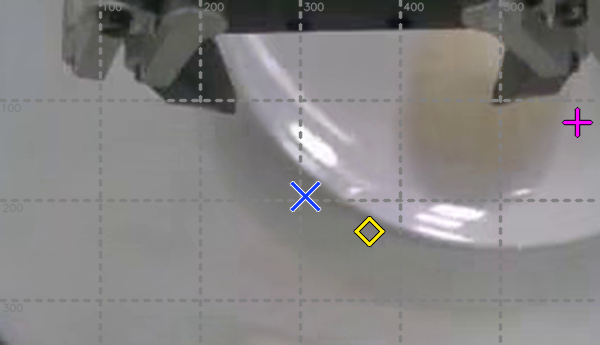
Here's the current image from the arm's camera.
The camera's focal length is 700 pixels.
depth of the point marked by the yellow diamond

0.392 m

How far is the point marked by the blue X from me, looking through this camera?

0.401 m

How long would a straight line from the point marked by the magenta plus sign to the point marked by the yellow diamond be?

0.126 m

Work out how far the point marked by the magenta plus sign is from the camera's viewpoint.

0.352 m

